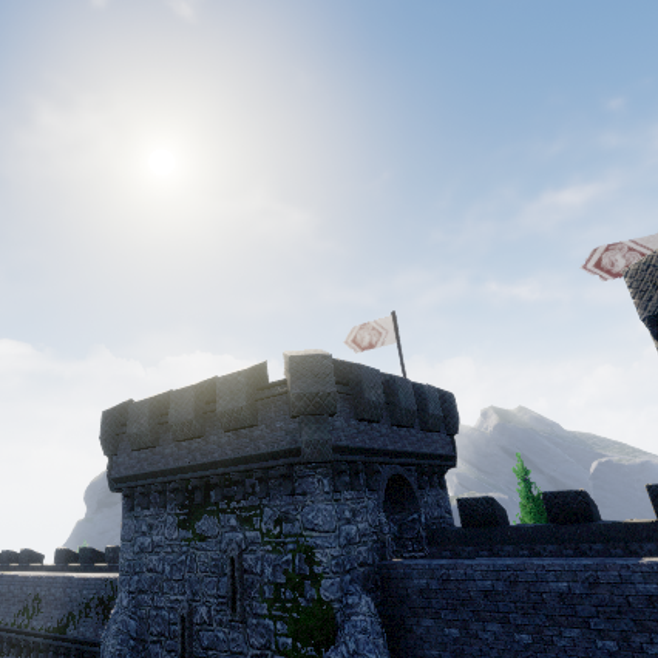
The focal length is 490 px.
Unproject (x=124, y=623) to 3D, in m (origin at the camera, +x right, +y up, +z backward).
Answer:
(-7.47, -10.51, -18.10)

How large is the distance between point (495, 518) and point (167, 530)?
1175 centimetres

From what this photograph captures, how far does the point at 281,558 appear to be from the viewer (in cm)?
1533

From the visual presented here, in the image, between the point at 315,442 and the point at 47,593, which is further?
the point at 47,593

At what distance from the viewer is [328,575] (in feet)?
47.9

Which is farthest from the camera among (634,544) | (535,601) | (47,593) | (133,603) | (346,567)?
(47,593)

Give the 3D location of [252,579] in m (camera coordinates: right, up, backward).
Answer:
(-2.47, -7.62, -15.74)

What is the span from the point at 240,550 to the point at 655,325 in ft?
42.5

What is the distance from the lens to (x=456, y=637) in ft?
49.4

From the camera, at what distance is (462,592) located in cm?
1518

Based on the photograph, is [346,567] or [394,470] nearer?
[346,567]

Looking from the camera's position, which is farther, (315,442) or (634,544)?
(634,544)

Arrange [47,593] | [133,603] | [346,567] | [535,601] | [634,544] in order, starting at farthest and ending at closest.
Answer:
[47,593] → [133,603] → [634,544] → [346,567] → [535,601]

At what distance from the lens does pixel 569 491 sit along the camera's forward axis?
59.4ft

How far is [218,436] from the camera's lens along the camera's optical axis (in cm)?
1714

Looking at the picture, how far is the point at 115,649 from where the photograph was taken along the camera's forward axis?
698 inches

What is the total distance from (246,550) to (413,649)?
5.47m

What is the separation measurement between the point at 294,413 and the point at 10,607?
24650mm

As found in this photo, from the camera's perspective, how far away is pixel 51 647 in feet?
81.5

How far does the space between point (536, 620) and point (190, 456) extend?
36.5ft

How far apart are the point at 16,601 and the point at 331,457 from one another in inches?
949

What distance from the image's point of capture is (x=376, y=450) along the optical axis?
17.5 meters

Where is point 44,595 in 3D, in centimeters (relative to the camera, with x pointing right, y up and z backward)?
(-1513, -1400, -2591)
